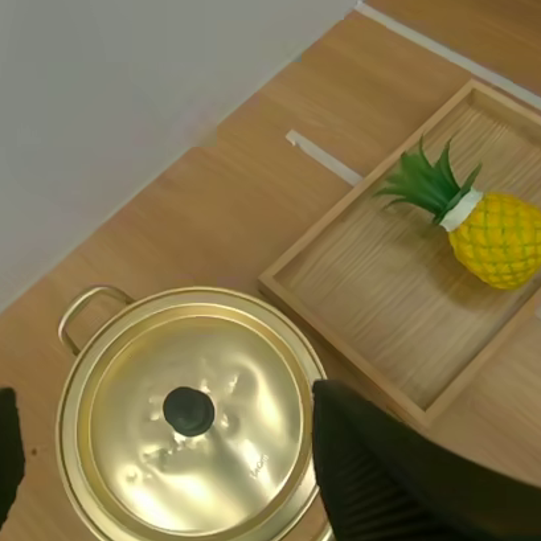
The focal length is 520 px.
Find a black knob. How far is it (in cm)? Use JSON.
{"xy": [188, 408], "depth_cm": 28.7}
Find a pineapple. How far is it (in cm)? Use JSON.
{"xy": [503, 238], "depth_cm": 34.1}
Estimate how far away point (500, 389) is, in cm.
36.3
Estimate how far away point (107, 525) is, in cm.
29.2
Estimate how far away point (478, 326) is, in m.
0.375
